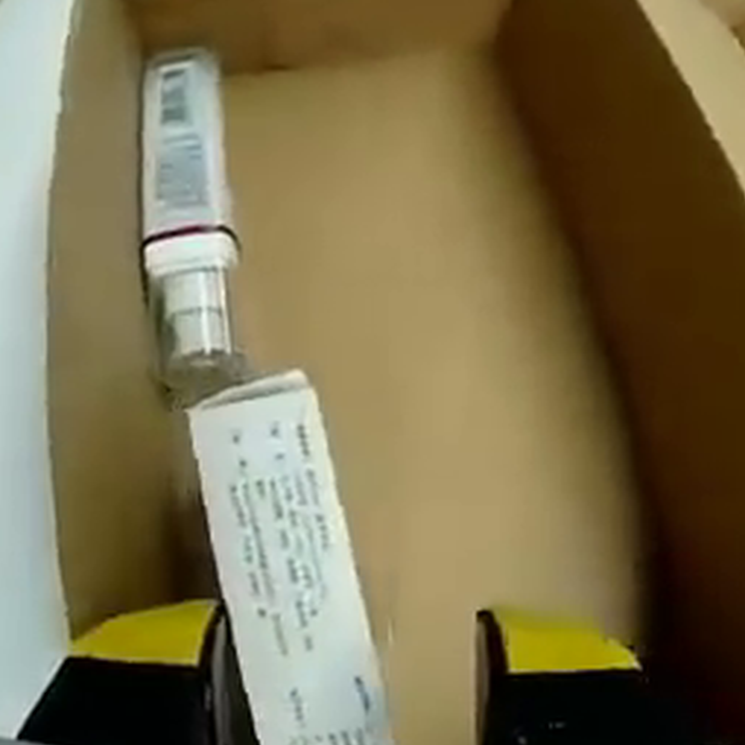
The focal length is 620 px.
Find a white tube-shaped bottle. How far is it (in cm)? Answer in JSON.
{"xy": [191, 249], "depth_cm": 17.6}
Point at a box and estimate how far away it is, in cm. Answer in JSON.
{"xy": [588, 258], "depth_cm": 20.2}
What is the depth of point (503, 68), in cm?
23.9
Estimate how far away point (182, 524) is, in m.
0.169
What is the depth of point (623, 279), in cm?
18.4
